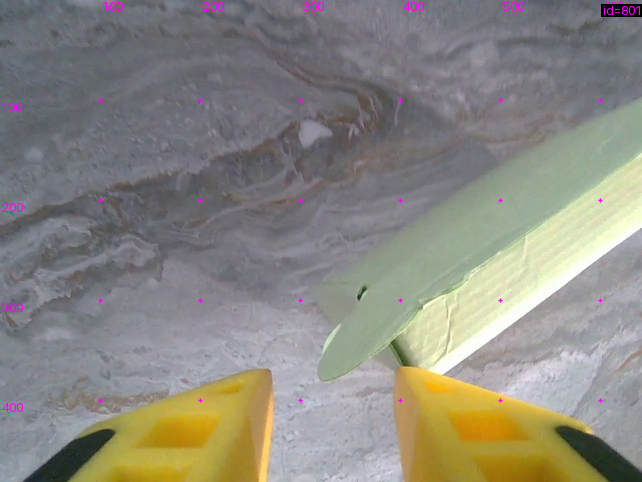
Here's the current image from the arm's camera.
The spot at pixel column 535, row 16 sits 279 mm from the camera.
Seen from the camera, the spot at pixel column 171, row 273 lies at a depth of 244 mm.
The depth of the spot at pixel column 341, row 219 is 253 mm.
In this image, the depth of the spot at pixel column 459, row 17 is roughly 277 mm.
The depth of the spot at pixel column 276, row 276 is 246 mm.
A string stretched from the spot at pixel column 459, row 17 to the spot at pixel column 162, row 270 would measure 267 mm.
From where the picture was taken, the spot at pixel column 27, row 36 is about 263 mm away.
